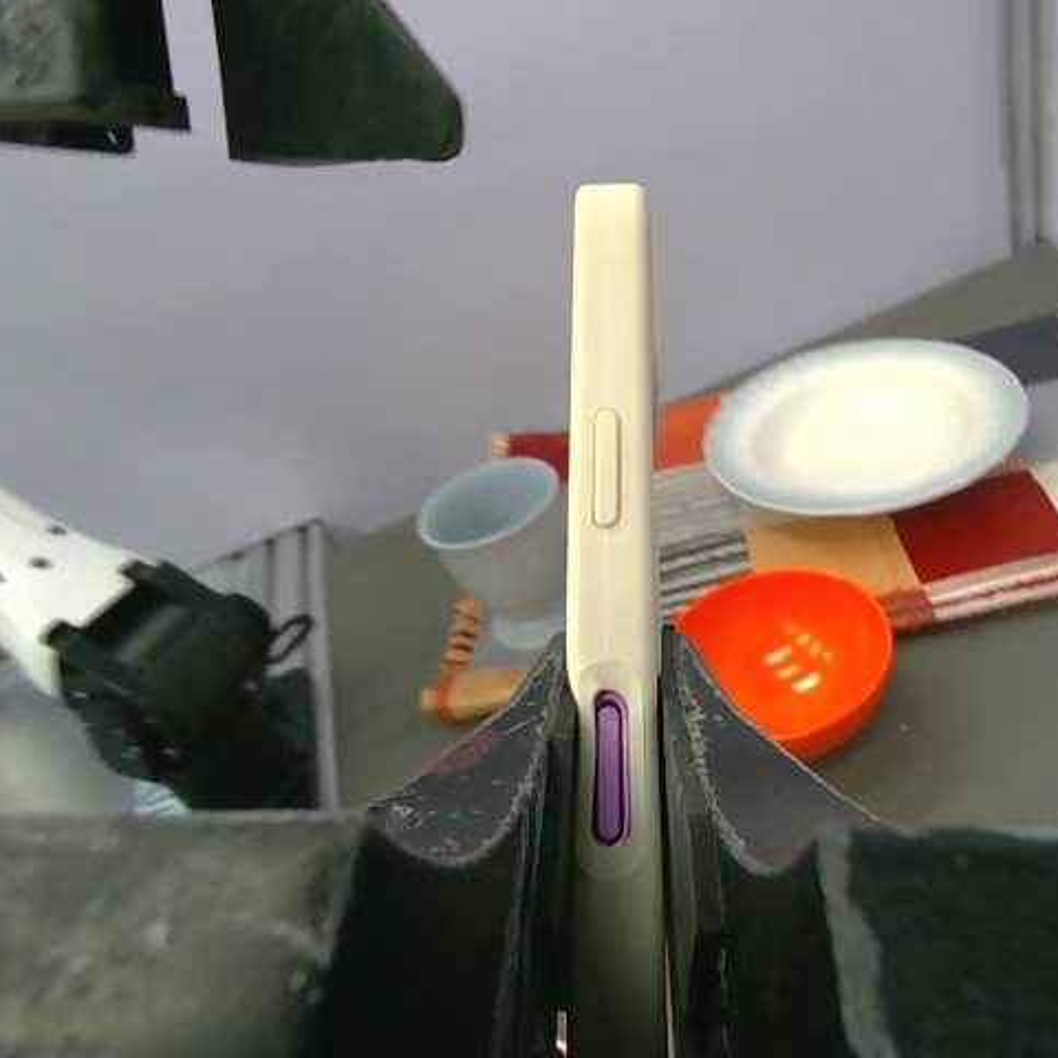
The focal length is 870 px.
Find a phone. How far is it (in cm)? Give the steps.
Location: (613, 560)
Edges: (567, 621), (657, 621)
Apparent size = 657 - 567 = 90 px
Actual size ≈ 1.2 cm
Distance = focal length × actual size / apparent size = 870 × 1.2 / 90 = 11.6 cm
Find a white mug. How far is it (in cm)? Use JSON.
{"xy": [490, 549], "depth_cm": 48.0}
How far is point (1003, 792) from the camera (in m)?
0.380
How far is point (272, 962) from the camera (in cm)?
3.0
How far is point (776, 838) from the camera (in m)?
0.069
